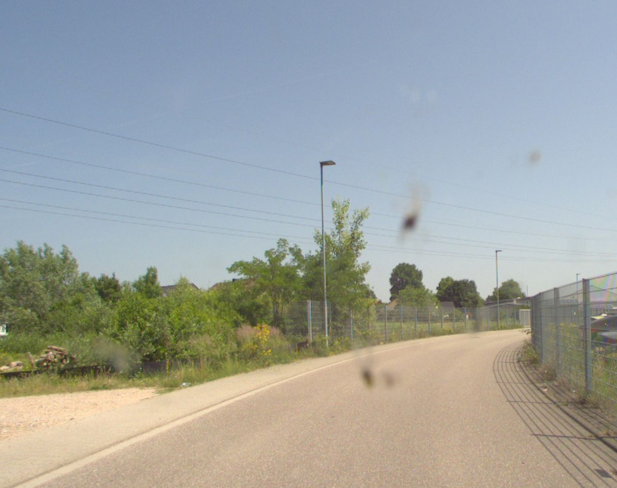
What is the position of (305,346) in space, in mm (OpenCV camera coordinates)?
(-42, 3670, 17600)

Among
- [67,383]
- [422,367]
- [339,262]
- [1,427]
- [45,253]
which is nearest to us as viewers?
[1,427]

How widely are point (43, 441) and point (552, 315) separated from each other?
32.5ft

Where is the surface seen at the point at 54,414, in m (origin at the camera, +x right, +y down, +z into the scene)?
(-3.94, 2.68, 8.05)

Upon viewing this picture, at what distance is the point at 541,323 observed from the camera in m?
12.3

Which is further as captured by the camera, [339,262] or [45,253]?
[45,253]

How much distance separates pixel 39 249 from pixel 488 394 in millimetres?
42112

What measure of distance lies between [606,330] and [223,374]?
30.3 ft

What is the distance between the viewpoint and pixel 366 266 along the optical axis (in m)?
23.9

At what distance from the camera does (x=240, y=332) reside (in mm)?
18779

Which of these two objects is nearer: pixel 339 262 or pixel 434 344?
pixel 339 262

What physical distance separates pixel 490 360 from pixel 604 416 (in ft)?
31.2

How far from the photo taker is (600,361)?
6.92 metres

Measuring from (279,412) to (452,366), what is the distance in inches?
304

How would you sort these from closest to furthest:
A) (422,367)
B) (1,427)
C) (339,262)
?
(1,427)
(422,367)
(339,262)

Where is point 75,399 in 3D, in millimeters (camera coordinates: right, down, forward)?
(-4313, 2920, 9595)

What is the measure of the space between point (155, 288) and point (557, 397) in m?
63.2

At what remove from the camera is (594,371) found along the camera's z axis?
7101mm

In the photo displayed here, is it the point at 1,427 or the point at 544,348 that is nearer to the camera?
the point at 1,427

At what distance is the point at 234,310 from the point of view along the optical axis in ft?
61.4

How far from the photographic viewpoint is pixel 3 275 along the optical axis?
4178 centimetres

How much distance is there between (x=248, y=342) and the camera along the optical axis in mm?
15212

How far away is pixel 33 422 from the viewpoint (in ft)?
24.4
